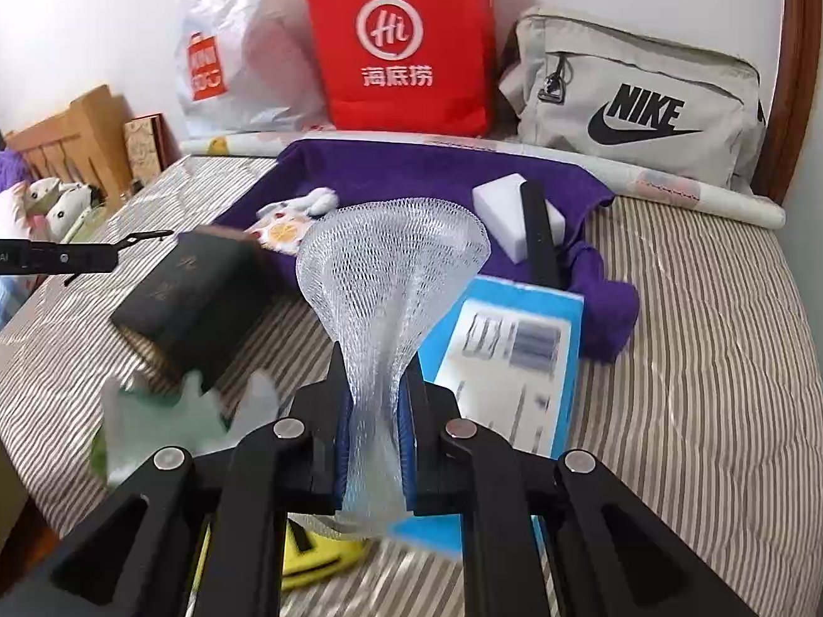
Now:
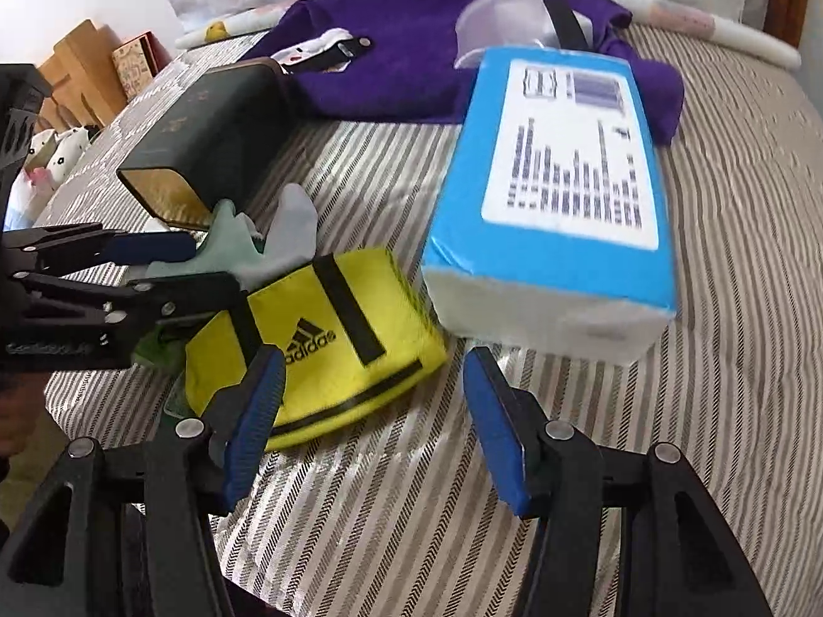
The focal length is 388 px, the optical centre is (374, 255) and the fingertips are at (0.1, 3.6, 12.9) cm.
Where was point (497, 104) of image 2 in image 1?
[438, 359]
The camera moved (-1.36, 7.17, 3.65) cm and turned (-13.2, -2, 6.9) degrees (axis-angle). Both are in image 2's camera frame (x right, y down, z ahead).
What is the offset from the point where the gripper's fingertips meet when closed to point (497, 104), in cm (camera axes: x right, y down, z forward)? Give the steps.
Match in image 1: (438, 359)
Lens distortion: too large to triangulate
Depth by eye ≈ 16.1 cm
Right of the camera ≈ 5.6 cm
Down from the camera ≈ -6.9 cm
From the fingertips = (right, down, depth) − fingertips = (5.6, -6.9, 16.1) − (0.1, 3.6, 12.9) = (5.5, -10.5, 3.2) cm
Between the fingers? no
